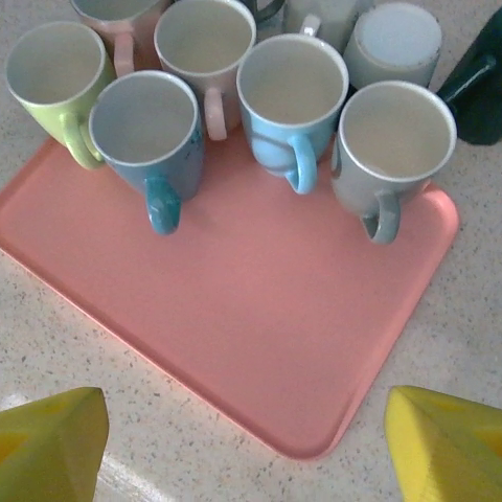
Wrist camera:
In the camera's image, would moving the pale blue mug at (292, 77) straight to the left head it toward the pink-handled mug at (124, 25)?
Yes
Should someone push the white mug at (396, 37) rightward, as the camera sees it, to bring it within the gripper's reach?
No
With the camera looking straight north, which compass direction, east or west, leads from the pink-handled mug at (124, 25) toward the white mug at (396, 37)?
East
